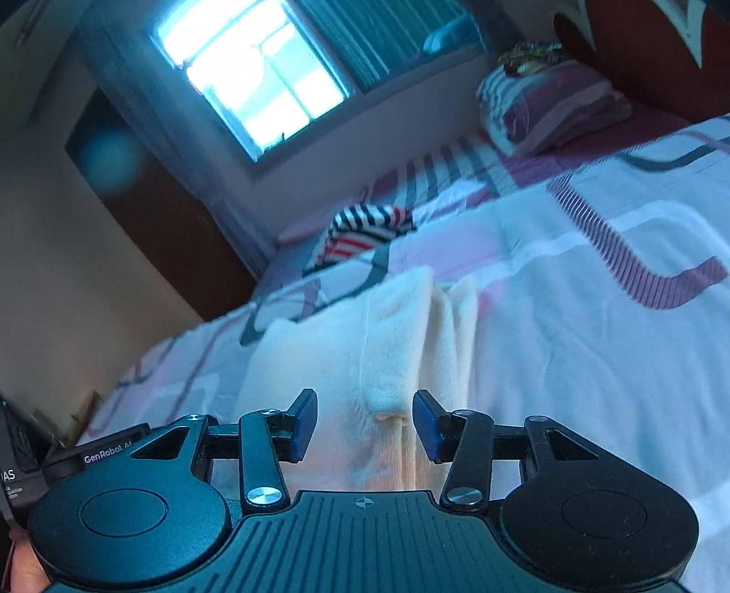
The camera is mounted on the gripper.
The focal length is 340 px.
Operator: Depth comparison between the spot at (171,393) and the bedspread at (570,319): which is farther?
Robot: I think the spot at (171,393).
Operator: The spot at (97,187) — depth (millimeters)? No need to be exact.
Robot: Estimated at 1881 mm.
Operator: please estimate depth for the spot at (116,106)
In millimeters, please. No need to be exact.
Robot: About 1364 mm from the camera.
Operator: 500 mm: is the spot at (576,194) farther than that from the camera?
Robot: No.
